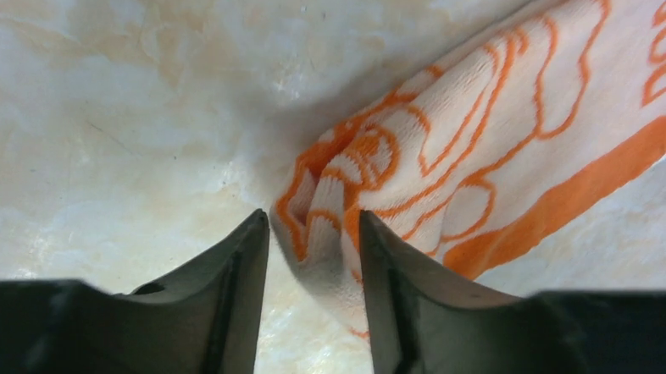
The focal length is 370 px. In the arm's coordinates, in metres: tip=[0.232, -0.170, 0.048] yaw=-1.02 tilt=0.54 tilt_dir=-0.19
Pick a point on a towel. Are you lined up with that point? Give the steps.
Towel: at (519, 128)
Spot straight below the gripper: (304, 206)
Error right in the image: about 0.131 m
Error up in the image: about 0.015 m
Image right, in the arm's axes = (cos(yaw), sin(yaw)) = (cos(-1.02), sin(-1.02)) = (0.523, -0.852)
Image up, in the arm's axes = (-sin(yaw), cos(yaw)) = (0.852, 0.523)
Move = error right * image right + error up * image up = 0.131 * (0.523, -0.852) + 0.015 * (0.852, 0.523) = (0.081, -0.104) m
New position = tip + move = (0.232, -0.170) + (0.081, -0.104) = (0.313, -0.274) m
Length of the move = sqrt(0.081^2 + (-0.104)^2) = 0.132 m
Lined up (within 0.02 m)? 0.132 >= 0.02, so no
